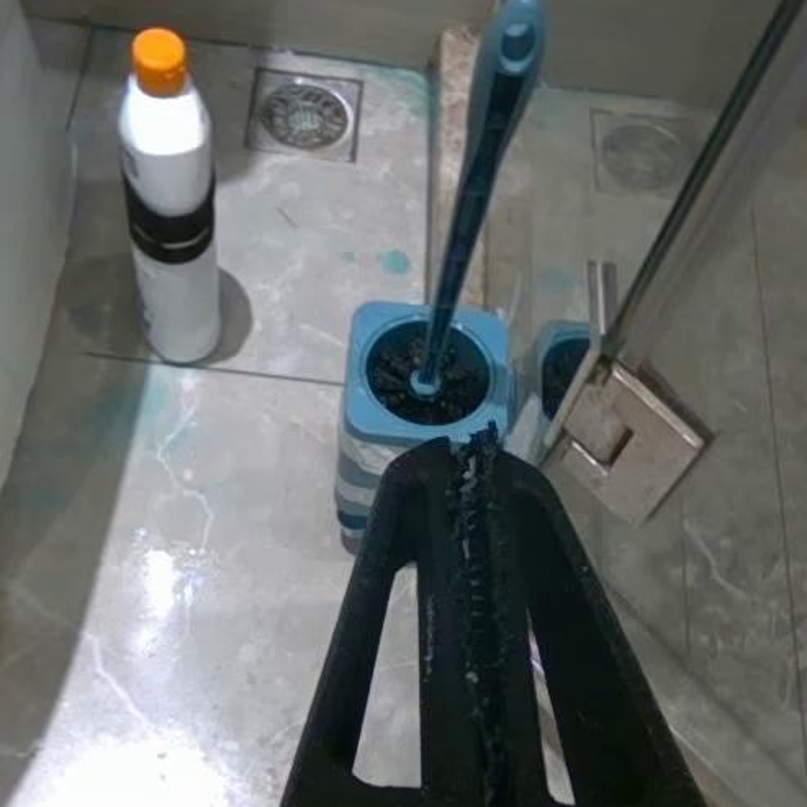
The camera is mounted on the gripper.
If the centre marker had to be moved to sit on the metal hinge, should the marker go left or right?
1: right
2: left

1

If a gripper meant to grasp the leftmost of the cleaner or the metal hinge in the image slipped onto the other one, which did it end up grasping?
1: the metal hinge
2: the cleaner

1

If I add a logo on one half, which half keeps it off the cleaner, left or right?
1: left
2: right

2

